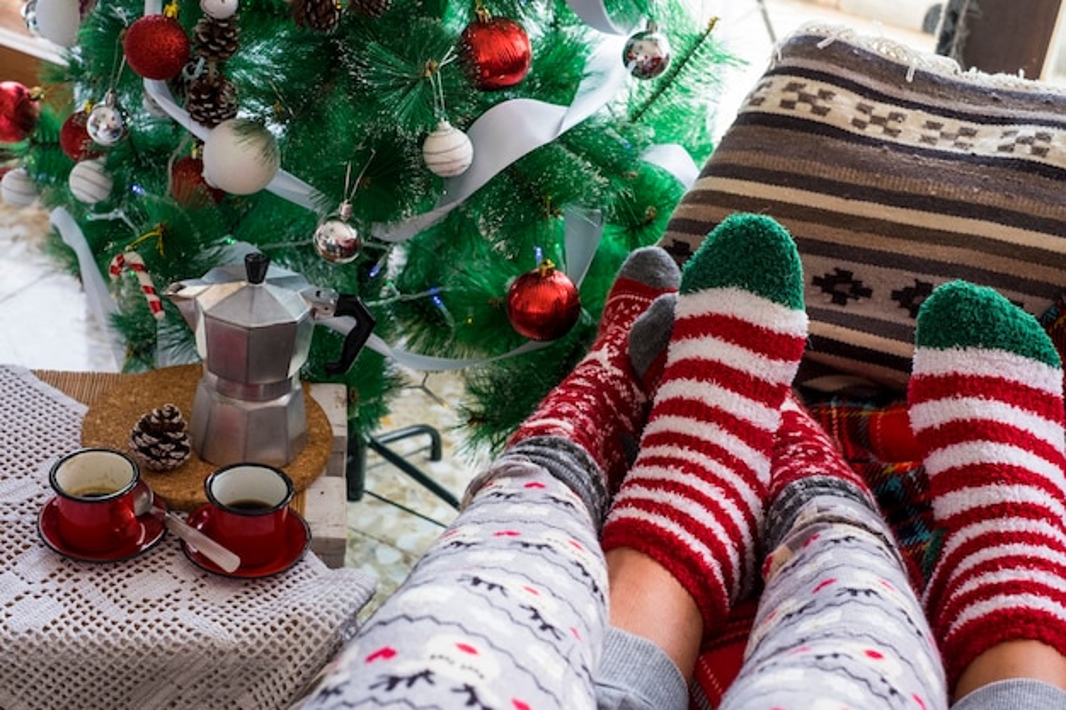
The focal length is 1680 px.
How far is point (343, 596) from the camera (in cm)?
129.7
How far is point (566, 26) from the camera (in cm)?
162.5
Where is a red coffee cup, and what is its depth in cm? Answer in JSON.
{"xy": [249, 511], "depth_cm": 128.9}
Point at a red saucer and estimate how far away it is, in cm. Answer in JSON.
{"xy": [111, 555], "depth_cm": 129.3}
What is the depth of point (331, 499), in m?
1.420
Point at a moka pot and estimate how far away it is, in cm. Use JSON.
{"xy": [257, 358], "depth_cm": 137.9}
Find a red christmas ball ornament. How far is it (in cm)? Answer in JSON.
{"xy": [544, 303], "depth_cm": 156.4}
